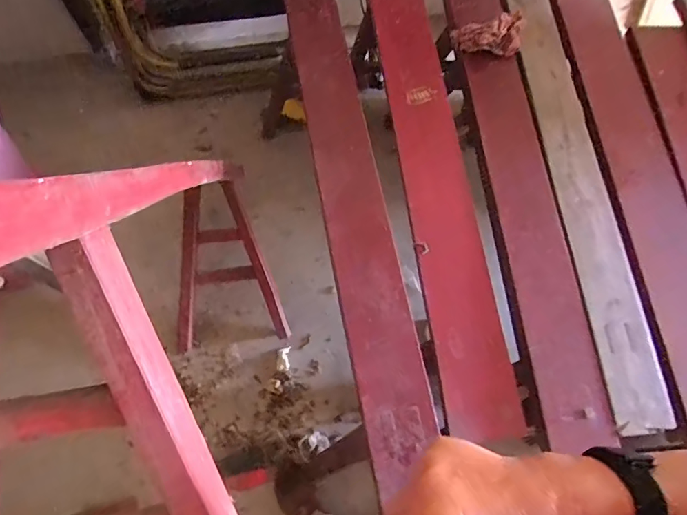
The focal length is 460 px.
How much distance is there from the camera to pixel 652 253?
3.172 ft

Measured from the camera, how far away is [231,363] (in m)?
1.26

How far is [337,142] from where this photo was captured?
91.7cm

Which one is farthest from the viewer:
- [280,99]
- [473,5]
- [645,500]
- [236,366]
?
[280,99]

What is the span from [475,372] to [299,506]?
1.948ft

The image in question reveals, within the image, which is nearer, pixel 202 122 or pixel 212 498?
pixel 212 498

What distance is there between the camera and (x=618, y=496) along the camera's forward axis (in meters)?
0.28

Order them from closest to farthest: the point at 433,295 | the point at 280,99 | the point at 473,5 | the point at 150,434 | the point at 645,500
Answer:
1. the point at 645,500
2. the point at 150,434
3. the point at 433,295
4. the point at 473,5
5. the point at 280,99

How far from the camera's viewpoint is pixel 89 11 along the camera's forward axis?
1406 mm

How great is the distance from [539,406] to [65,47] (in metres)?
1.66

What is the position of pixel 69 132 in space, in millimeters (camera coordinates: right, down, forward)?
(-926, -424, 1561)

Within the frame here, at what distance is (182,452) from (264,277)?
86.2 cm

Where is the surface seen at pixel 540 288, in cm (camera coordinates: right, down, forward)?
(36.5, 5.7, 85.6)

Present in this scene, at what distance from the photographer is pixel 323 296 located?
130.1 cm

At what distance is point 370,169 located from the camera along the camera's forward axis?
2.965 feet

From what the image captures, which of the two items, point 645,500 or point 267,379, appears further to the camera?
point 267,379

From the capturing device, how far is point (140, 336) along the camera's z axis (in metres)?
0.34

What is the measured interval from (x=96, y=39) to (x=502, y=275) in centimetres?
142.0

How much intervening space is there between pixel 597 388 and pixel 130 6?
56.67 inches

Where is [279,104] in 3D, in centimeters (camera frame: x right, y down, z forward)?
(-20.4, -48.6, 146.8)

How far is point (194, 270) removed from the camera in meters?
1.19

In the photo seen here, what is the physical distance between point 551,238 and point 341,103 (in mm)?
481

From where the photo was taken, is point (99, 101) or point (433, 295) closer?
point (433, 295)
